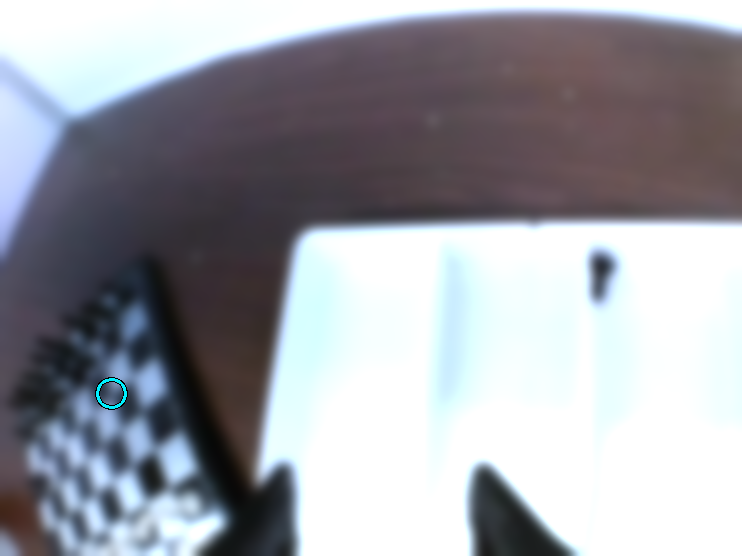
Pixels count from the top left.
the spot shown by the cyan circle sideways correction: Left 8.8 inches
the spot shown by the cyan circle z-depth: 10.6 inches
